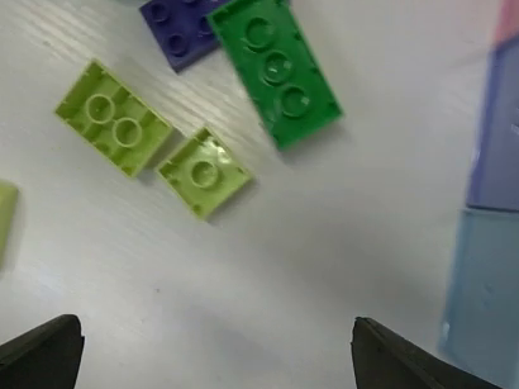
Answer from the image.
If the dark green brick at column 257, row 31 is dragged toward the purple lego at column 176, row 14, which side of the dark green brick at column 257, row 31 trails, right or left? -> Right.
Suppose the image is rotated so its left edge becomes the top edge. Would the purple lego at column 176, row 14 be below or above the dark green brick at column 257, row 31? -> Above.
